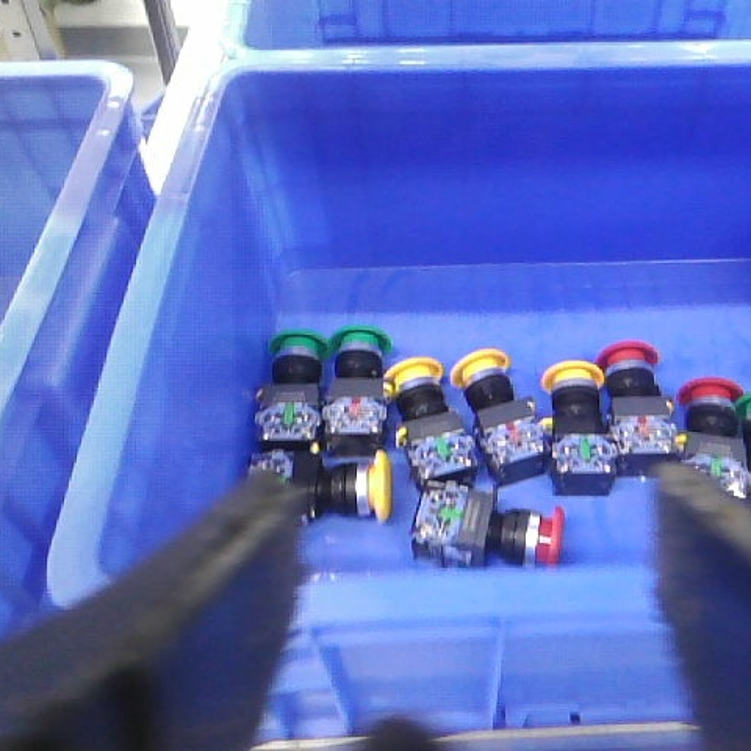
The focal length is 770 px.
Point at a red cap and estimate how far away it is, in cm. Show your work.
Position in the image: (695, 390)
Edges: (677, 393), (741, 387)
Apparent size = √((741 - 677)² + (393 - 387)²) = 64 px
Actual size ≈ 3.6 cm
Depth = focal length × actual size / apparent size = 770 × 3.6 / 64 = 43.3 cm
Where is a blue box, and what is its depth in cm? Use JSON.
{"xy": [726, 210], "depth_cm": 52.4}
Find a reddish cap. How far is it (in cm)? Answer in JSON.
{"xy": [553, 528], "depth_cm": 39.7}
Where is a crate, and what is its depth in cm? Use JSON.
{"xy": [260, 24], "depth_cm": 50.2}
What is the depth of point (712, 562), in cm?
9.5
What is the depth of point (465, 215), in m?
0.52
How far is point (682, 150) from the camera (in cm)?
48.3
